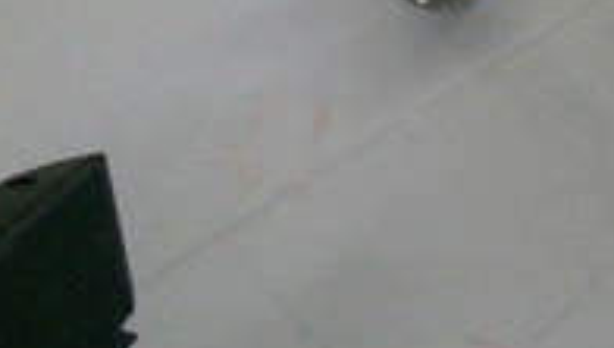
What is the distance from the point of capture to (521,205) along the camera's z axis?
24.0 cm

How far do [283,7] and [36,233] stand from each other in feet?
0.75

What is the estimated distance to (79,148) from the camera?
0.777 feet

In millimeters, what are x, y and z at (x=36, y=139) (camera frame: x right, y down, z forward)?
(-85, -10, 238)

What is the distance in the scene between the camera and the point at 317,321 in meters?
0.21

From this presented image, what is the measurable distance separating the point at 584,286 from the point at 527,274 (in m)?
0.02

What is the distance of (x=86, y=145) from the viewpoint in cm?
23.8

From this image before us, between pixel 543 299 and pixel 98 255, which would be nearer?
pixel 98 255

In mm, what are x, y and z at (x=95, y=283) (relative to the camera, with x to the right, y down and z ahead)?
(-23, 12, 80)

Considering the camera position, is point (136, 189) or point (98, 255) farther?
point (136, 189)

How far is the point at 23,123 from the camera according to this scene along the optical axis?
0.24 metres

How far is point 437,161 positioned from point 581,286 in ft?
0.23

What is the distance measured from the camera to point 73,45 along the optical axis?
0.869 ft

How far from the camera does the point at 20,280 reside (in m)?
0.07

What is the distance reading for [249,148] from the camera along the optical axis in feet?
0.80

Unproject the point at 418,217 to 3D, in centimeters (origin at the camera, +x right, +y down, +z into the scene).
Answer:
(3.9, 1.5, 23.3)

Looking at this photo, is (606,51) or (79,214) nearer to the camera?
(79,214)

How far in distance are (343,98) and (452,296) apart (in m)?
0.09

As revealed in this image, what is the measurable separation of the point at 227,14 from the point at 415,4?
8.0 centimetres

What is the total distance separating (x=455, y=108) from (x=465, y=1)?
0.205 ft

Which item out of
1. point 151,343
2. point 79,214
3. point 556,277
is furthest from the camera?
point 556,277

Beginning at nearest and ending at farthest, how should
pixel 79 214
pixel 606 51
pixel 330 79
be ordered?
pixel 79 214 < pixel 330 79 < pixel 606 51

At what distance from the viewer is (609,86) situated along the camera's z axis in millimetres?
283
